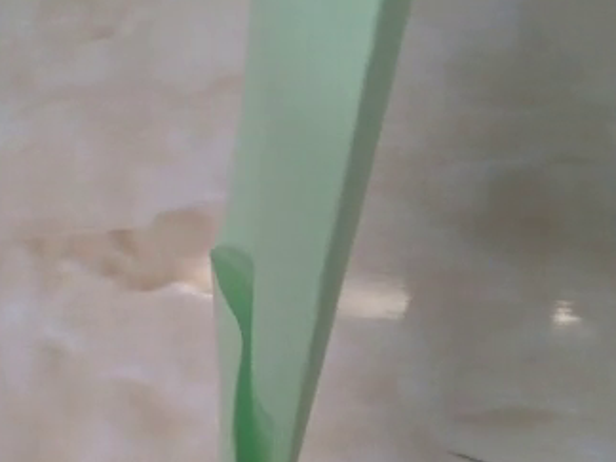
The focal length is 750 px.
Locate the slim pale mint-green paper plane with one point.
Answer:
(322, 130)

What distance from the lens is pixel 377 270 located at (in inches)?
8.26

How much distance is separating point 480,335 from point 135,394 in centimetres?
11.0

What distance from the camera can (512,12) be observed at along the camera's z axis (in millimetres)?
203

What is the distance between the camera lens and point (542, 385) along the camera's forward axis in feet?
0.63

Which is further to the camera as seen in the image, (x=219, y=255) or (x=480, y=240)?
(x=219, y=255)

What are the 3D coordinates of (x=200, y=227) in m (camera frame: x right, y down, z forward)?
(-0.033, -0.001, 0.230)

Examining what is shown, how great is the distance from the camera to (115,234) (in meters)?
0.24

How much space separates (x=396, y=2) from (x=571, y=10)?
4.5cm

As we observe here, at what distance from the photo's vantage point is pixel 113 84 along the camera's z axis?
24.6 centimetres

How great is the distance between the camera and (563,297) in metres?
0.19

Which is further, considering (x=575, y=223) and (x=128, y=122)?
(x=128, y=122)

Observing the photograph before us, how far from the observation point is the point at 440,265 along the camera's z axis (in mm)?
204

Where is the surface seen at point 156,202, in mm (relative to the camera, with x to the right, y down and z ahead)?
(-48, -9, 237)

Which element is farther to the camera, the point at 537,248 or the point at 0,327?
the point at 0,327

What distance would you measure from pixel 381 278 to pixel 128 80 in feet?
0.35

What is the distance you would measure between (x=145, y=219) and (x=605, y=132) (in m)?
0.13

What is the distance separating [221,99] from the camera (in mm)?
231
